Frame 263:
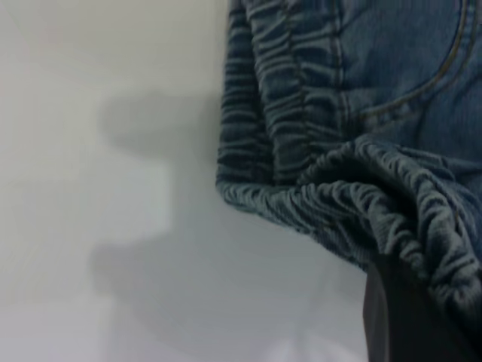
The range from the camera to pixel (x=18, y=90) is 22cm.
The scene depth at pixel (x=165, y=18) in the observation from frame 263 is 23cm.
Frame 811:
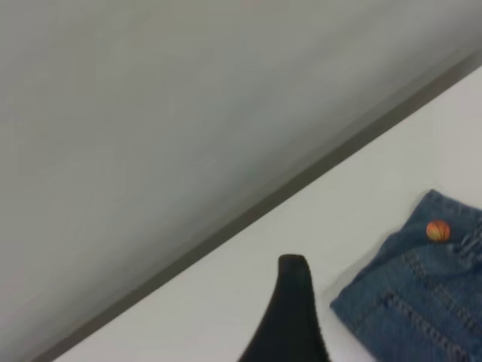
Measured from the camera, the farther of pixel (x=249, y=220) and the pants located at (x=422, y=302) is pixel (x=249, y=220).
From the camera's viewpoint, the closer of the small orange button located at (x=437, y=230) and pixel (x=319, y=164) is the small orange button located at (x=437, y=230).
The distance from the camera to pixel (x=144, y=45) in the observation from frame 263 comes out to 23cm.
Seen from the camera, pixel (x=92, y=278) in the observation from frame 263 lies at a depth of 23cm.
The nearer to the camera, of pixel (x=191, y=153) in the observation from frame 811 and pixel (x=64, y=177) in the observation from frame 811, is pixel (x=64, y=177) in the observation from frame 811.
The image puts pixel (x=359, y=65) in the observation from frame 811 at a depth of 70cm.
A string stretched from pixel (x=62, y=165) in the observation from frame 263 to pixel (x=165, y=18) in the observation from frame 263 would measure 9cm.
